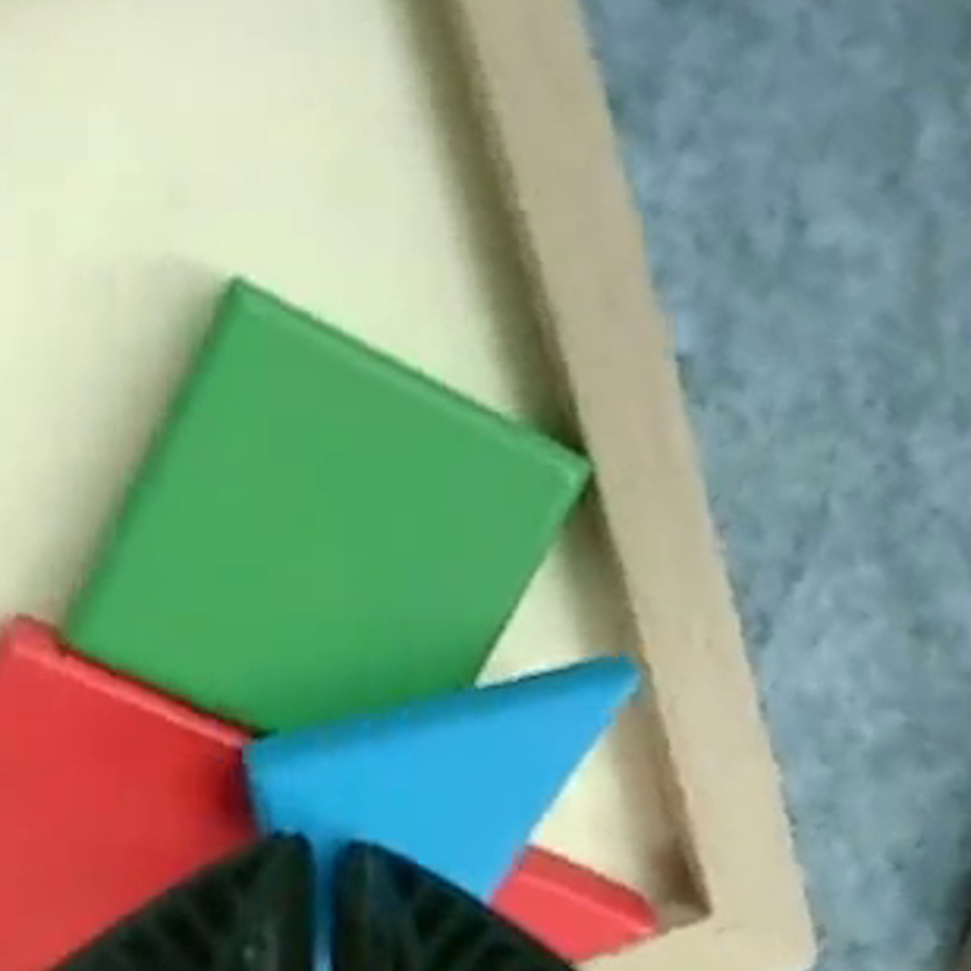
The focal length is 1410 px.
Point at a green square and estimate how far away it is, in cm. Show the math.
Location: (337, 526)
Opposite edges: (238, 719), (413, 370)
Size in the image = sqrt((413 - 238)^2 + (719 - 370)^2) = 390 px
Real size ≈ 3.4 cm
Distance = focal length * real size / size in the image = 1410 * 3.4 / 390 = 12.3 cm
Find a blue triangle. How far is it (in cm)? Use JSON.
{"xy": [447, 784], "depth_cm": 12.1}
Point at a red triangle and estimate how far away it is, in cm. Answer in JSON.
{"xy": [86, 793], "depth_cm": 12.5}
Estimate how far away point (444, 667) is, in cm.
12.6
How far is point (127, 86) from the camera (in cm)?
12.0
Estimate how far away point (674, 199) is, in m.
0.129
